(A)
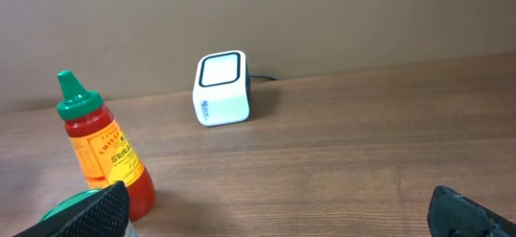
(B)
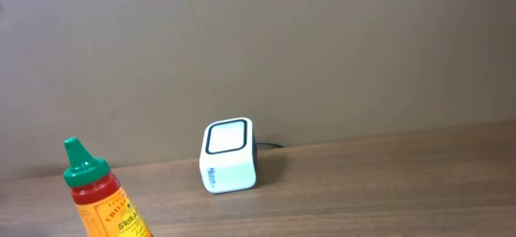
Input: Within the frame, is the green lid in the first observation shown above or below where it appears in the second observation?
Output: Above
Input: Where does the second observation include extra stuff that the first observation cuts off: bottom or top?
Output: Top
